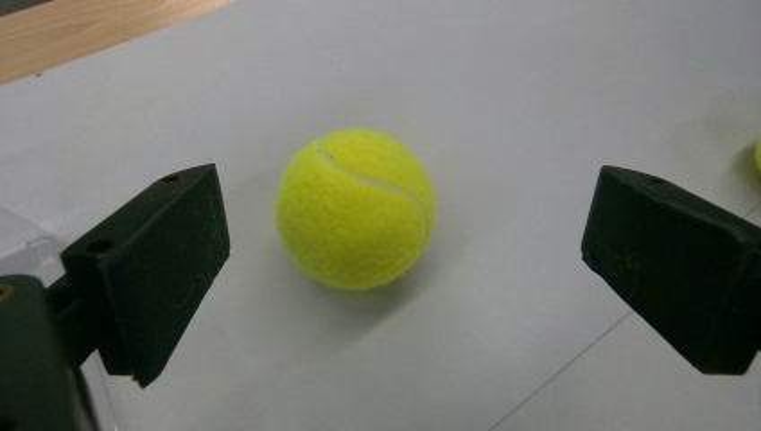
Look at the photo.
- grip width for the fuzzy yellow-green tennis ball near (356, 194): 6.1 cm
